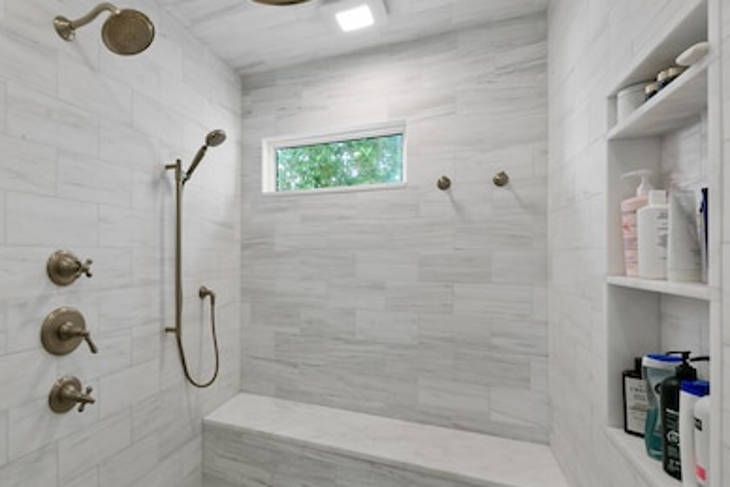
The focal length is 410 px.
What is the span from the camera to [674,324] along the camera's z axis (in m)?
1.23

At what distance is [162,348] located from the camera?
5.07ft

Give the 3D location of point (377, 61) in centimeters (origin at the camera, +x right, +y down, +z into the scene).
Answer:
(1, -90, 213)

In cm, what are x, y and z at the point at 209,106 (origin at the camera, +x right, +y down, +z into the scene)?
(-80, -68, 194)

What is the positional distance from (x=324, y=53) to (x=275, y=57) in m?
0.25

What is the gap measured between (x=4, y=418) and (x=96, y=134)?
926 millimetres

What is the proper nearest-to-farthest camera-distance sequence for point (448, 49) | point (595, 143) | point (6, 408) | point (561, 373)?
1. point (6, 408)
2. point (595, 143)
3. point (561, 373)
4. point (448, 49)

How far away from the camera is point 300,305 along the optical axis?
2.16 m

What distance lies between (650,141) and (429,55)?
44.0 inches

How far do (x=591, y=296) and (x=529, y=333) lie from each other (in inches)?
24.3

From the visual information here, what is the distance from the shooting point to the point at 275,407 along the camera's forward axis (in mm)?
2046

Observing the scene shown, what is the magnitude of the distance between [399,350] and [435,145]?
3.27 ft

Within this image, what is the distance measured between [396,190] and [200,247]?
0.99m

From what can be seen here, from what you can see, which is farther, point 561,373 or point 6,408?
point 561,373

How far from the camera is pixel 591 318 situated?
1404mm

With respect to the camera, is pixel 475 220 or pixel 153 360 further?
pixel 475 220

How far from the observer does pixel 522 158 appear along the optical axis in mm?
2009

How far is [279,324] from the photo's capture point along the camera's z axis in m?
2.17

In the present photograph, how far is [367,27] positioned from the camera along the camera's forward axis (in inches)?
75.2

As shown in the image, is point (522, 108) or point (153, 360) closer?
point (153, 360)

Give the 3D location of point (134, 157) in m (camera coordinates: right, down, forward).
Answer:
(-0.90, -0.33, 1.43)

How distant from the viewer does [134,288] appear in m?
1.41

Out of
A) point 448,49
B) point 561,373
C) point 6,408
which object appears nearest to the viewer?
point 6,408
